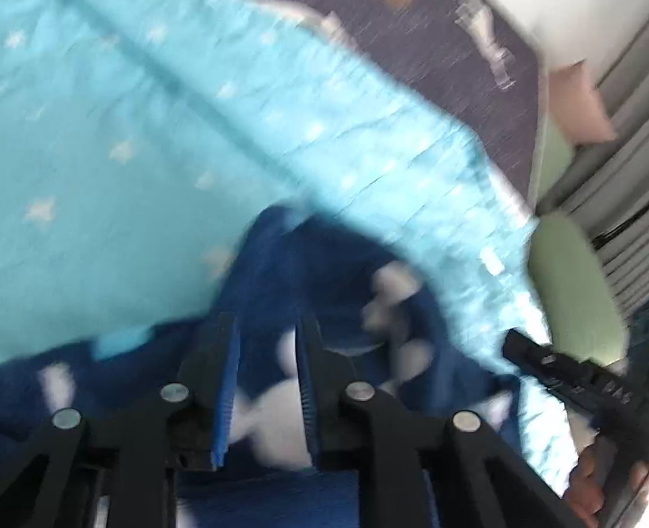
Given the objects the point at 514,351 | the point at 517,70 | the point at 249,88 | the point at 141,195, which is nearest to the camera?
the point at 514,351

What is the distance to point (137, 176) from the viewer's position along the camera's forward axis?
0.26 m

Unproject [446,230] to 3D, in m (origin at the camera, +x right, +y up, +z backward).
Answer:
(0.228, 0.058, -0.627)

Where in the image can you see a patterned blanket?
(340, 257)

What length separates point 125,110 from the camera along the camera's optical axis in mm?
290

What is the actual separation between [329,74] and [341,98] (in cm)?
4.1

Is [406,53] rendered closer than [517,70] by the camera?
Yes

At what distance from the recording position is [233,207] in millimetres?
314

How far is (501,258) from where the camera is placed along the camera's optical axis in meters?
0.78

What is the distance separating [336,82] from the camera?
46.9 cm

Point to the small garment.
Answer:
(341, 311)

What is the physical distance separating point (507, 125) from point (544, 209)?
458 millimetres

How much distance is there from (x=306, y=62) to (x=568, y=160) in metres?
1.13

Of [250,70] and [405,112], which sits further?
[405,112]

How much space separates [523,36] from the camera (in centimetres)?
83.2

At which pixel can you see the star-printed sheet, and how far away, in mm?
(24, 104), 214 mm

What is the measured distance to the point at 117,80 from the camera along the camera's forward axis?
29.0 centimetres

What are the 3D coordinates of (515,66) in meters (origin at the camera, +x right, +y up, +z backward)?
(0.580, 0.544, -0.800)

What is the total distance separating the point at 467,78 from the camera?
0.70 meters

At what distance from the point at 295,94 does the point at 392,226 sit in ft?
0.78
